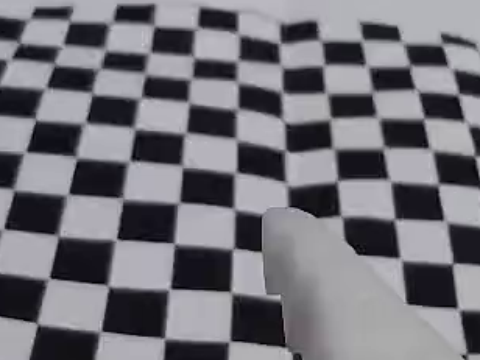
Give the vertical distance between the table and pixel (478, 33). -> 0 millimeters
